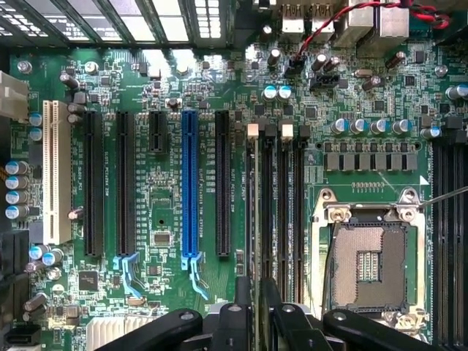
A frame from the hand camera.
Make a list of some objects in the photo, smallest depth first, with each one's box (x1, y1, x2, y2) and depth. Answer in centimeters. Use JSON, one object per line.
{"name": "white expansion slot", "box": [42, 100, 72, 244], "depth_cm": 17.0}
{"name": "black expansion slot", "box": [260, 124, 276, 278], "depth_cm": 17.0}
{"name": "black expansion slot", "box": [292, 126, 311, 303], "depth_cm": 17.0}
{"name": "blue expansion slot", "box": [181, 110, 208, 300], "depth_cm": 17.6}
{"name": "black expansion slot", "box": [116, 112, 135, 257], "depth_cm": 17.7}
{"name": "black expansion slot", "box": [148, 111, 168, 154], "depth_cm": 17.7}
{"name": "black expansion slot", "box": [83, 112, 104, 257], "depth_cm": 18.0}
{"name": "black expansion slot", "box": [215, 110, 231, 257], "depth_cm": 18.2}
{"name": "black expansion slot", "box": [276, 139, 290, 301], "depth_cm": 18.2}
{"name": "green motherboard", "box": [11, 40, 467, 351], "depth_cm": 18.4}
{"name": "black expansion slot", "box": [432, 138, 468, 350], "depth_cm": 18.8}

